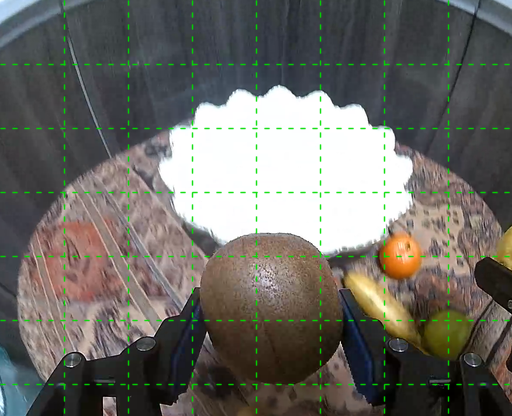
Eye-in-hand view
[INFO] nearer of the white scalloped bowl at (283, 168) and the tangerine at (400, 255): the tangerine
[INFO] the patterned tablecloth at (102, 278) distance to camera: 25.6 centimeters
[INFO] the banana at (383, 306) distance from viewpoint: 21.0 centimeters
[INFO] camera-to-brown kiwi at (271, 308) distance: 8.3 centimeters
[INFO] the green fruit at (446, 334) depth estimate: 17.2 centimeters
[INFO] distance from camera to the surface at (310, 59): 51.5 centimeters
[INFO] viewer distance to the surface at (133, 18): 31.6 centimeters
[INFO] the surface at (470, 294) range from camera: 22.1 centimeters
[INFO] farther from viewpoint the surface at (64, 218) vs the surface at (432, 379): the surface at (64, 218)
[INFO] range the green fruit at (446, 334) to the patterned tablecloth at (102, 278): 35.5 centimeters
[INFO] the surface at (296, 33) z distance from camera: 50.1 centimeters
